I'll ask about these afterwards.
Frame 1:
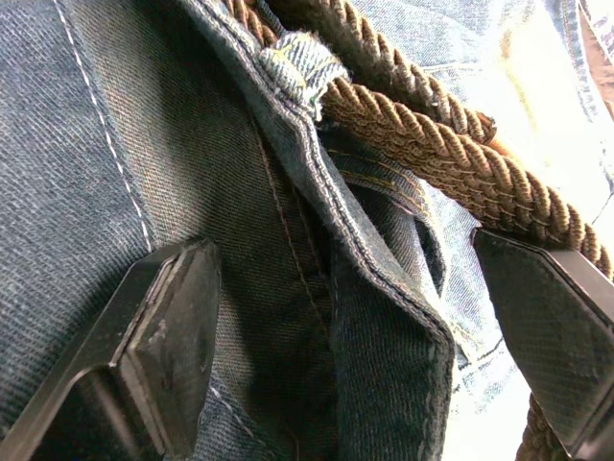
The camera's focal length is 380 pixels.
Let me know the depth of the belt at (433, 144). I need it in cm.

8.4 centimetres

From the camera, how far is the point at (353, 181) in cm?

10.1 centimetres

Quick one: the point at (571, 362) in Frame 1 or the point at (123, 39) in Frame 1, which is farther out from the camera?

the point at (123, 39) in Frame 1

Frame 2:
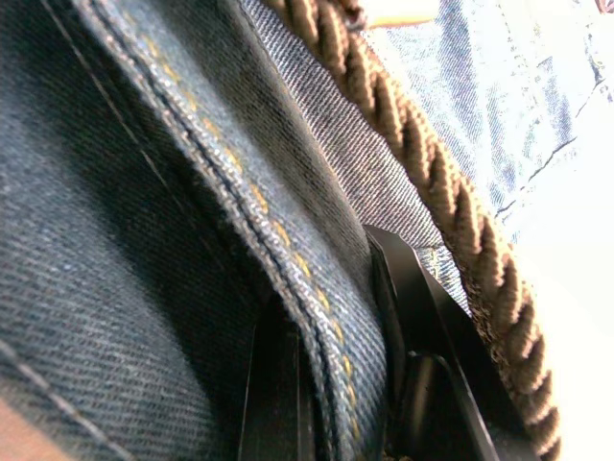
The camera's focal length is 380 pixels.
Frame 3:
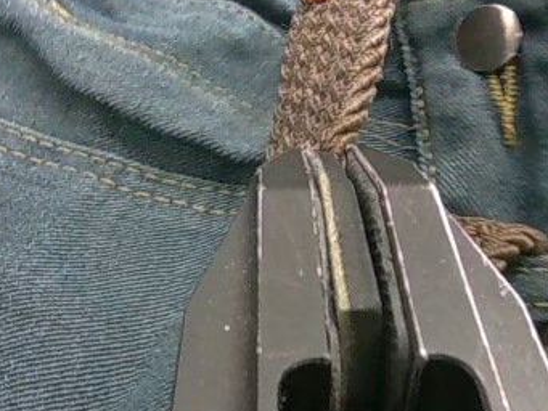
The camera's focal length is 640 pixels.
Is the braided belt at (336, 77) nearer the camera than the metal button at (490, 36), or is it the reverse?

the braided belt

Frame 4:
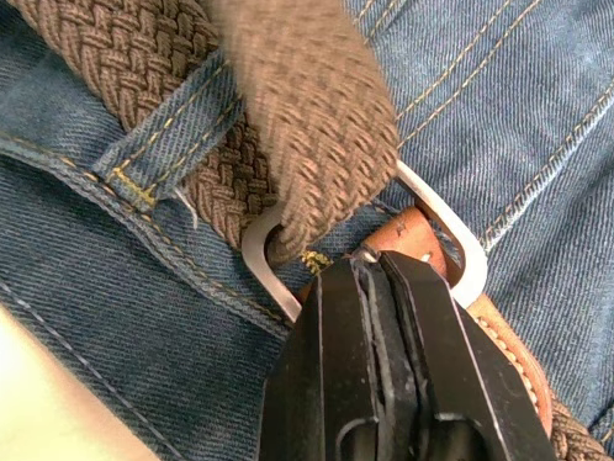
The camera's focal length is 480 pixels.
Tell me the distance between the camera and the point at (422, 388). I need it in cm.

6.0 centimetres

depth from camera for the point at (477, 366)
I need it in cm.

6.2 centimetres

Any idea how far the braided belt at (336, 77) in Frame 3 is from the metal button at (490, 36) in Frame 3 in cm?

5.5 centimetres

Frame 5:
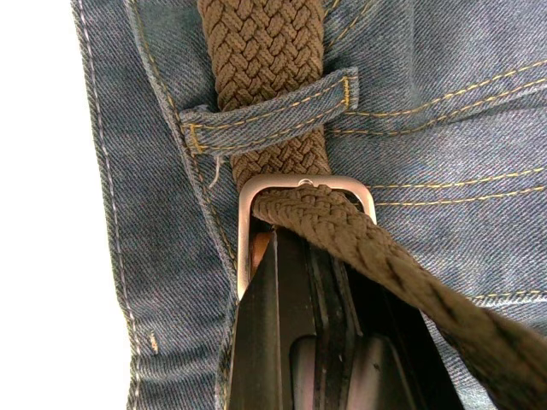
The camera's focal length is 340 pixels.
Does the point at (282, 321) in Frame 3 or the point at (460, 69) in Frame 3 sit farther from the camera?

the point at (460, 69) in Frame 3

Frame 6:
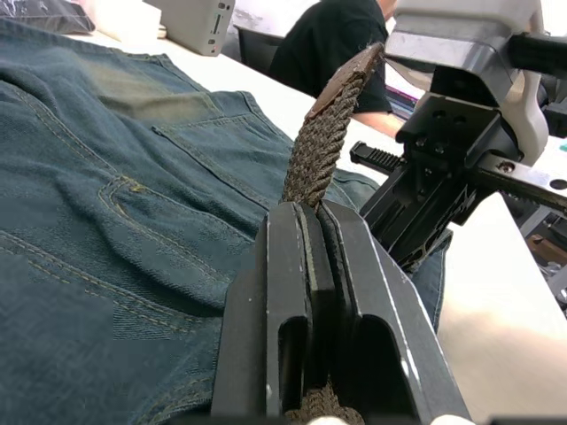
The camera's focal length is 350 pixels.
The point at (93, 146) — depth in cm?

25.8 centimetres

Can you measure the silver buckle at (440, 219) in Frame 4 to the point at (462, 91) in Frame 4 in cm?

4.6 centimetres

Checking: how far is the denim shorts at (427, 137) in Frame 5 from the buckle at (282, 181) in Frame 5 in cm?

5.2 centimetres

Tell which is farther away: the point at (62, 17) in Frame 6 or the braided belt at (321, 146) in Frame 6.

the point at (62, 17) in Frame 6

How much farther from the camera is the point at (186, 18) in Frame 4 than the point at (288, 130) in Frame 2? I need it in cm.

2.4 centimetres

